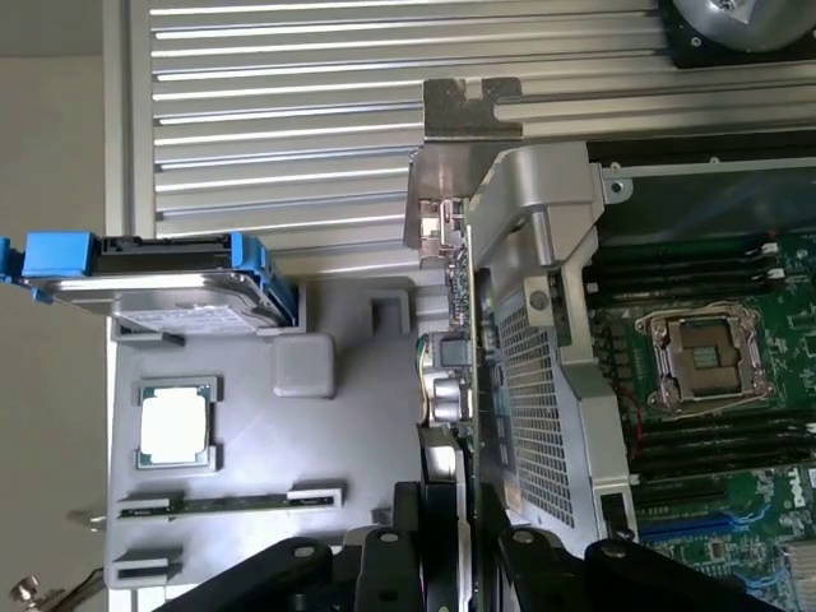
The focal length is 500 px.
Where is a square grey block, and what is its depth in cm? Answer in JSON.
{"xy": [301, 356], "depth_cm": 23.2}
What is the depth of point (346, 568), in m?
0.10
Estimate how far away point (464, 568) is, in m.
0.12
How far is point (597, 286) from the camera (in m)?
0.38
